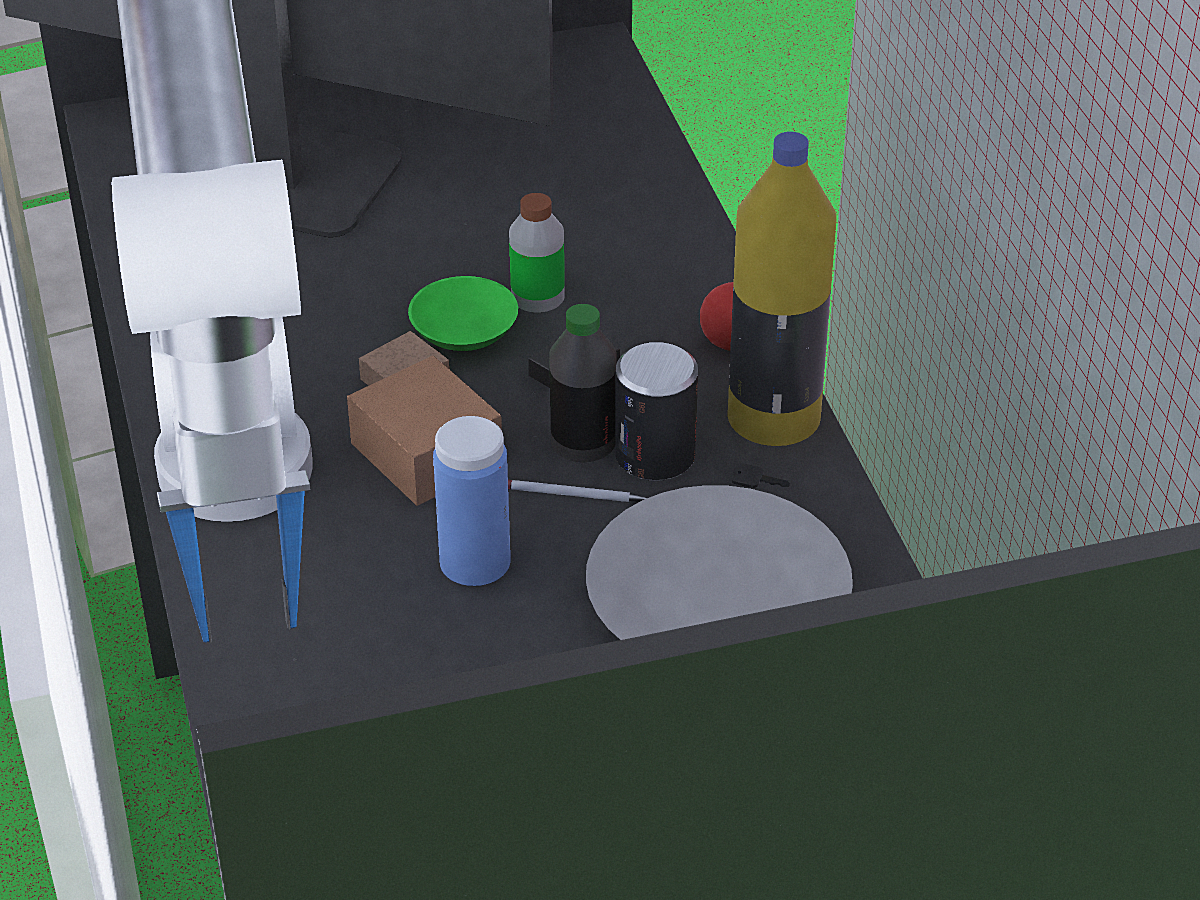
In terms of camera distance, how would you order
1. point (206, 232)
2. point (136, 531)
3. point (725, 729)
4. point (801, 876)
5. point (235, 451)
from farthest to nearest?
1. point (136, 531)
2. point (235, 451)
3. point (206, 232)
4. point (801, 876)
5. point (725, 729)

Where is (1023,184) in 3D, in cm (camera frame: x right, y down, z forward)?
(43.8, -27.5, 251.4)

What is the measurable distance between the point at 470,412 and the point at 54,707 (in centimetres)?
97.9

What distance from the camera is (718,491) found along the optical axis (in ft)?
7.16

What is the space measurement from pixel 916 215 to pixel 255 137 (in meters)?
0.80

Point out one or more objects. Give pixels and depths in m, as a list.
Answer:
- bowl [463, 312]: 2.404 m
- monitor [365, 53]: 2.435 m

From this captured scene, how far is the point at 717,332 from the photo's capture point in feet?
7.65

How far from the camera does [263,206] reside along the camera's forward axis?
1641 millimetres

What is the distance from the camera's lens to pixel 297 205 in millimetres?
2528

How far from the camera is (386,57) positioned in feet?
7.97

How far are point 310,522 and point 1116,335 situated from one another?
80.1 centimetres

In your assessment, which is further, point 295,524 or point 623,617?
point 623,617

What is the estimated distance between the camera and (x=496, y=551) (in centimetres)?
209.9

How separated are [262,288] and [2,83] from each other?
5.544 ft

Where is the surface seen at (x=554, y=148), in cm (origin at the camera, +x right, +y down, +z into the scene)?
(-4.9, -32.6, 262.3)

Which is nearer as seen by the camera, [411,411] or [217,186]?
[217,186]

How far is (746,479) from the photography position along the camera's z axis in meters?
2.22

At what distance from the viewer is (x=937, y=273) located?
280.8 centimetres
